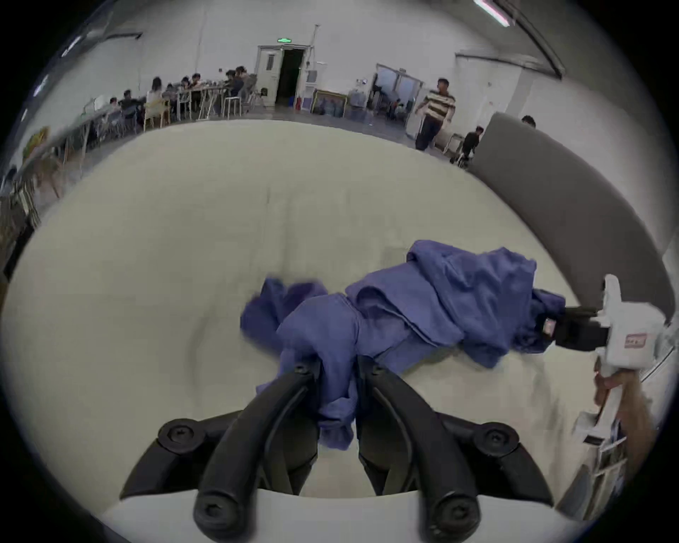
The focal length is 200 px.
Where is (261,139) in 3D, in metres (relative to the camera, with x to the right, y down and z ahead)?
(-0.231, -0.396, 0.482)

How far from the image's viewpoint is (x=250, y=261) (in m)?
0.198

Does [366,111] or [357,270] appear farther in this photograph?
[366,111]

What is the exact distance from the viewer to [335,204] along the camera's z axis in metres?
0.306

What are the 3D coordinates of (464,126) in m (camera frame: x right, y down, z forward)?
(4.717, -5.535, 5.318)

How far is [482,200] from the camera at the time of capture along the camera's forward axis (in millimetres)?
636

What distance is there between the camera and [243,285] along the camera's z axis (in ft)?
0.584

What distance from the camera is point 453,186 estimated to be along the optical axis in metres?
0.600

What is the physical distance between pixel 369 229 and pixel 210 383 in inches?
10.34

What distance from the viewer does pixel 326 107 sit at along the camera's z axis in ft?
14.747

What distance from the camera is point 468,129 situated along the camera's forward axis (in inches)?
211.13

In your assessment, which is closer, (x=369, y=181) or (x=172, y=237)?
(x=172, y=237)

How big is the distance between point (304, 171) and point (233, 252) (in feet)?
0.817

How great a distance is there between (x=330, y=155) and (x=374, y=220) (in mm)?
290

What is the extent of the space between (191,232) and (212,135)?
54.1cm

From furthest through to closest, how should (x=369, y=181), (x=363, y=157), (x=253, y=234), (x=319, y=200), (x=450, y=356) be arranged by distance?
(x=363, y=157)
(x=369, y=181)
(x=319, y=200)
(x=253, y=234)
(x=450, y=356)

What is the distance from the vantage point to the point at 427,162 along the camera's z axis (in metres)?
0.746

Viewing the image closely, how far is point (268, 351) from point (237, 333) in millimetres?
31

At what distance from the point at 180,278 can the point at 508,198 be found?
132.4cm

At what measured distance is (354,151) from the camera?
55.0 centimetres

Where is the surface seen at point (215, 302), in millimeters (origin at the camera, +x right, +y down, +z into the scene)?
(-113, 27, 159)

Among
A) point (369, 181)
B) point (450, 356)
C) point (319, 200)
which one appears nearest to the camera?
point (450, 356)

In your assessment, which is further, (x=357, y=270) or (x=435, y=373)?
(x=357, y=270)
